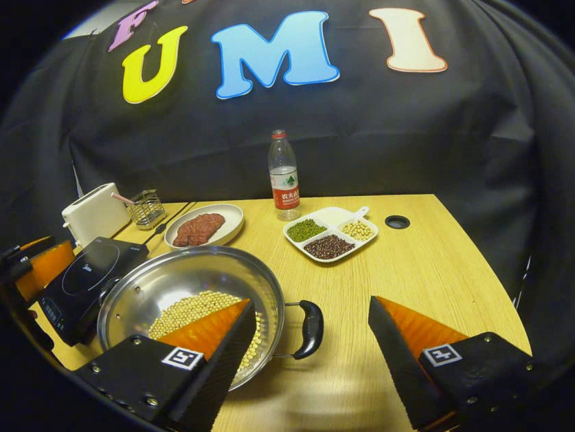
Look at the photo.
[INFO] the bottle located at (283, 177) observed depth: 46.5 cm
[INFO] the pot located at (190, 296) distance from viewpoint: 30.3 cm
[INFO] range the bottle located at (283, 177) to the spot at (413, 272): 33.1 cm
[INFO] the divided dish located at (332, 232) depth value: 42.0 cm
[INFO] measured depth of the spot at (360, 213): 45.4 cm
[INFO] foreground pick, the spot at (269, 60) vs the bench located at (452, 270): the bench located at (452, 270)
